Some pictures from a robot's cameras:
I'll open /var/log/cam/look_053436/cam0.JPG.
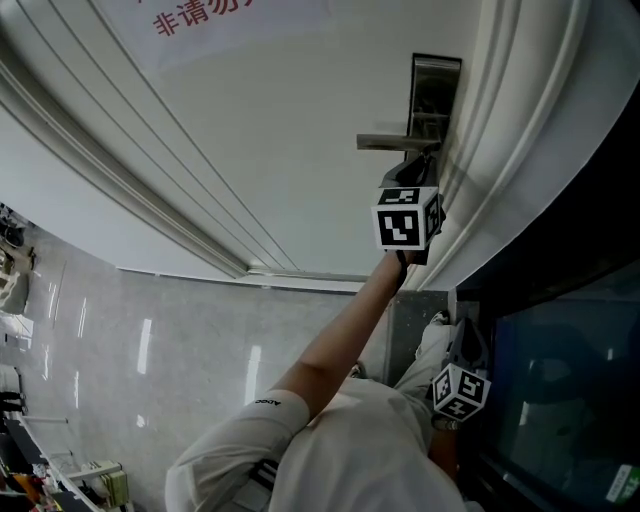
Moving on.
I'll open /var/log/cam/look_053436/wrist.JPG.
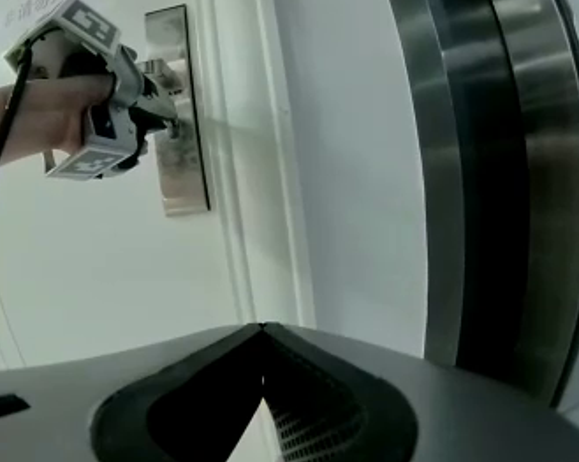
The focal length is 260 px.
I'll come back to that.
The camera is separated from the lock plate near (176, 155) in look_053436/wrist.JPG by 348 millimetres.
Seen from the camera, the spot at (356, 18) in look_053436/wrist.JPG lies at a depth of 310 millimetres.
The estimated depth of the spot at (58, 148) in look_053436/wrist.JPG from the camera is 154 millimetres.
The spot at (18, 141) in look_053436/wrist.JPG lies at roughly 124 millimetres from the camera.
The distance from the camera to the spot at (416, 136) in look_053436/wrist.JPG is 352 millimetres.
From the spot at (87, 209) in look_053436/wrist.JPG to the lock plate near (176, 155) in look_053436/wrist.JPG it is 181 millimetres.
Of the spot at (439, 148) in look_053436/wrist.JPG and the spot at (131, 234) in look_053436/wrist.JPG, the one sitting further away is the spot at (131, 234) in look_053436/wrist.JPG.
